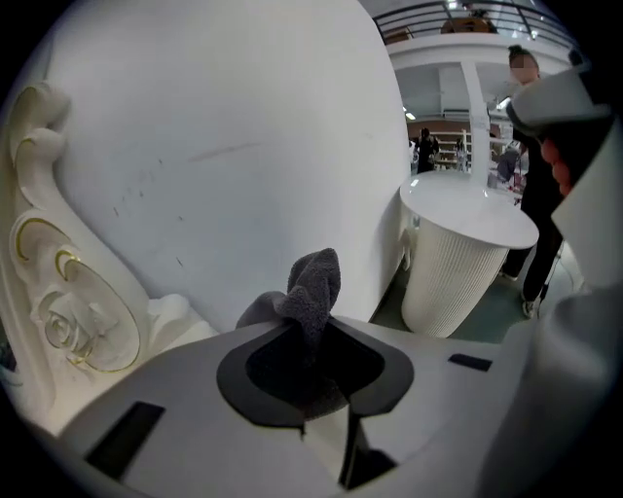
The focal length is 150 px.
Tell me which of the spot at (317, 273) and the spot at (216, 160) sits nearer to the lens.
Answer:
the spot at (317, 273)
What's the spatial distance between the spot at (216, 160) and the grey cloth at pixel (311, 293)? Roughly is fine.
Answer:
185 mm
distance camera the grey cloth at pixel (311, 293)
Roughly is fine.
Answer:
94 mm
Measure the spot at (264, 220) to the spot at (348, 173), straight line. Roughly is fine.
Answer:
251 mm
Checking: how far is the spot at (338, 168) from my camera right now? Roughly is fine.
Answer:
308 mm
